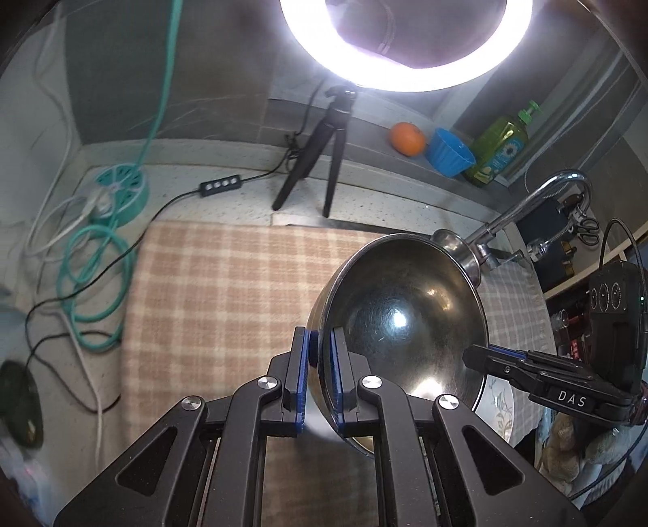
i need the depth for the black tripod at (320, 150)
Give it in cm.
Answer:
It's about 30.5 cm away.
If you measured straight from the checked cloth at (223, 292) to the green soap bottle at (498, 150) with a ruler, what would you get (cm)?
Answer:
The distance is about 60.8 cm.
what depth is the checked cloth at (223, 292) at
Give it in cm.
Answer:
I'd say 26.4 cm.
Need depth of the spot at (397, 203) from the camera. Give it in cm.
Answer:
About 49.5 cm from the camera.
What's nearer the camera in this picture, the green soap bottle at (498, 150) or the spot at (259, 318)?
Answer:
The spot at (259, 318) is nearer.
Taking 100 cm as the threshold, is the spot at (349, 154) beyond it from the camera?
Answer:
no
